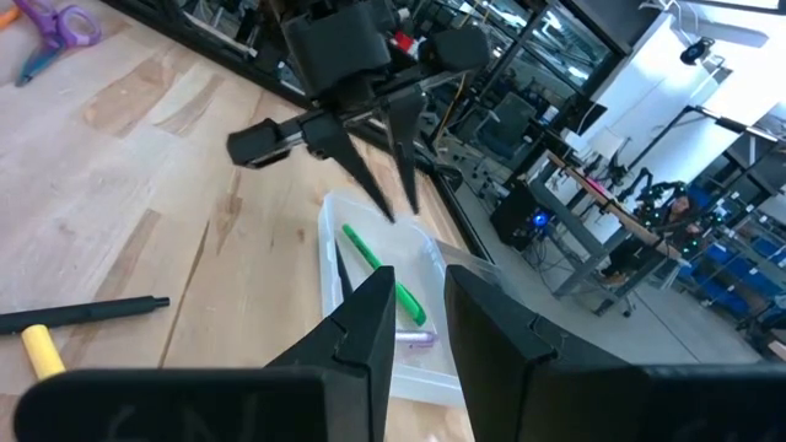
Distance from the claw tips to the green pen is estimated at 27.2 cm.
